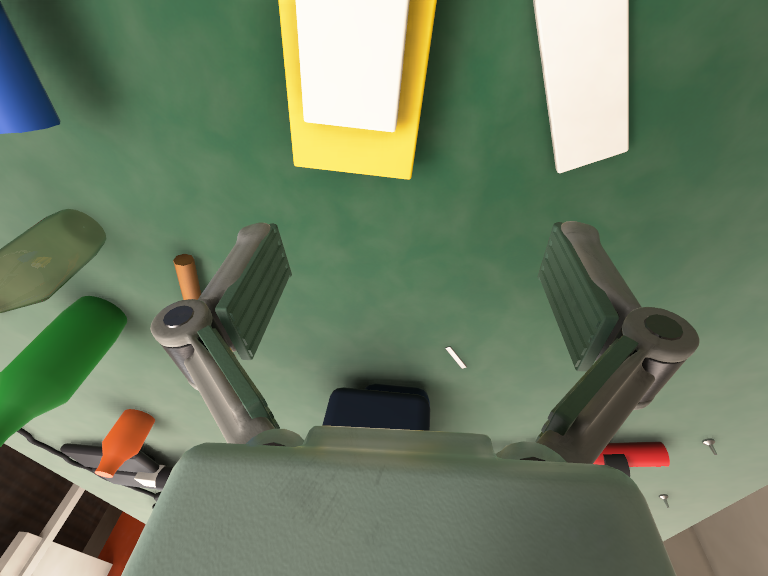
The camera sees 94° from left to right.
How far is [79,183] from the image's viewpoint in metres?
0.341

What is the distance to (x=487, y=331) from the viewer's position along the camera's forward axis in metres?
0.434

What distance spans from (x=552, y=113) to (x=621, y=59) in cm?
4.7

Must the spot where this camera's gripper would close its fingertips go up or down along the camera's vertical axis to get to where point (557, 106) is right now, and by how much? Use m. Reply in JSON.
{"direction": "up", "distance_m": 0.113}

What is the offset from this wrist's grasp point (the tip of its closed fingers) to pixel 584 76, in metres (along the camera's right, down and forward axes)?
(0.124, -0.126, 0.105)

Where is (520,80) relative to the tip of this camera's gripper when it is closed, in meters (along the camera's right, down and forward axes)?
(0.086, -0.130, 0.117)

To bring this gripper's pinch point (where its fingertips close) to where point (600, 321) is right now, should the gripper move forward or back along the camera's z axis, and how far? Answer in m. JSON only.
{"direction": "back", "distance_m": 0.043}

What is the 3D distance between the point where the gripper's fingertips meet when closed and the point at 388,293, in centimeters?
27.0

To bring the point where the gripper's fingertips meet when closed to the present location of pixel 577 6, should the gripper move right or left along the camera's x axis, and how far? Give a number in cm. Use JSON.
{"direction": "right", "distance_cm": 10.6}

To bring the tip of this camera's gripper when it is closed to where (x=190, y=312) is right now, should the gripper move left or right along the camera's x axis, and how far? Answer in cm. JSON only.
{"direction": "left", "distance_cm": 6.2}

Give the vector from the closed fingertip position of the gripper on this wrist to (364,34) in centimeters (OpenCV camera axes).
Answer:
(-2.1, -12.4, 6.3)

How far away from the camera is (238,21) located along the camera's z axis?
24.3 centimetres

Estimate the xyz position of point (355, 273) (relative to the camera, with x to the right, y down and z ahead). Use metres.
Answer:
(-0.031, -0.016, 0.389)

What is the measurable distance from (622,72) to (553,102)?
0.043 metres

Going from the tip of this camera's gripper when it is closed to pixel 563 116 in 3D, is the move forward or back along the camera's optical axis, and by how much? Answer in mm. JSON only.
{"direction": "forward", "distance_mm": 123}

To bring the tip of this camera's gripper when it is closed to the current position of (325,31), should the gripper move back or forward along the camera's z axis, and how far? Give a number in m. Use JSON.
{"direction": "forward", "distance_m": 0.063}

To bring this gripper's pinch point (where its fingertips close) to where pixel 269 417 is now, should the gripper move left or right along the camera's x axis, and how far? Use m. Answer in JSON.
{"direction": "left", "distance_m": 0.037}

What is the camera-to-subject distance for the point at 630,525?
4.6cm

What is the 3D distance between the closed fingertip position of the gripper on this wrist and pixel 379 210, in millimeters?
206

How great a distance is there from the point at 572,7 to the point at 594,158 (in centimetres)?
10.3
